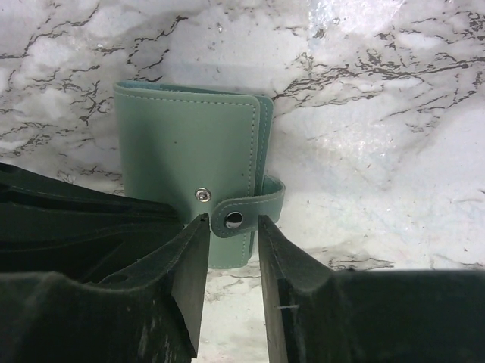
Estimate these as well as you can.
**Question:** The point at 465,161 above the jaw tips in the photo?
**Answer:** yes

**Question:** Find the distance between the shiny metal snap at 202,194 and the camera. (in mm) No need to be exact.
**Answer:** 155 mm

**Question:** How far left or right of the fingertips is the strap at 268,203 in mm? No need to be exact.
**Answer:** right 18 mm

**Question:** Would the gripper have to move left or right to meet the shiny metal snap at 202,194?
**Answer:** left

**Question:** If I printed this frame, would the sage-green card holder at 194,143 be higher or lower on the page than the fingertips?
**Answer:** higher

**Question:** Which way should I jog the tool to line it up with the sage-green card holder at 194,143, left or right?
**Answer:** left

